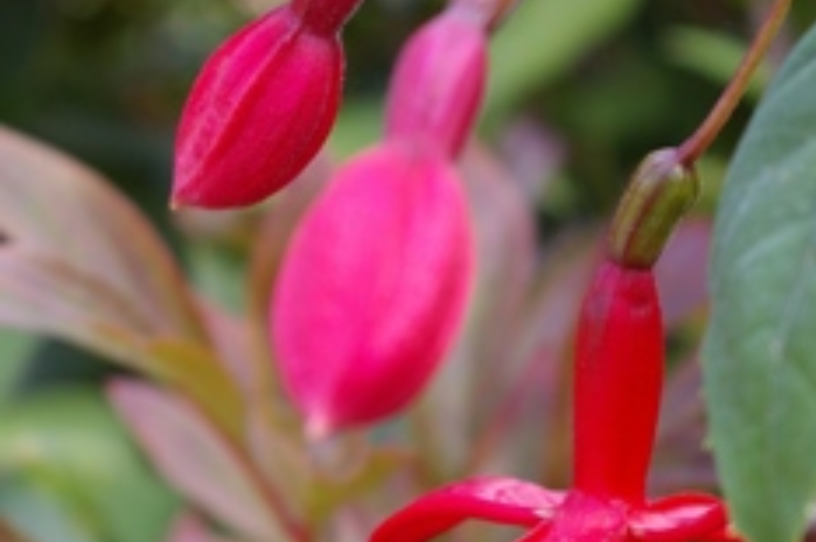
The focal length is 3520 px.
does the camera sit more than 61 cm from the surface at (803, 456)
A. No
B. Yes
A. No

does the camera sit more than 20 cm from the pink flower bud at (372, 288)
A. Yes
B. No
A. Yes

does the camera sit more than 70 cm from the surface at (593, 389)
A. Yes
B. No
B. No

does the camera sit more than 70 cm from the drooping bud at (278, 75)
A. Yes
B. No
B. No

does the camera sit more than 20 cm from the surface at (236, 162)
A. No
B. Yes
B. Yes

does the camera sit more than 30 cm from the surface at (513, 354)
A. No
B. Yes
B. Yes

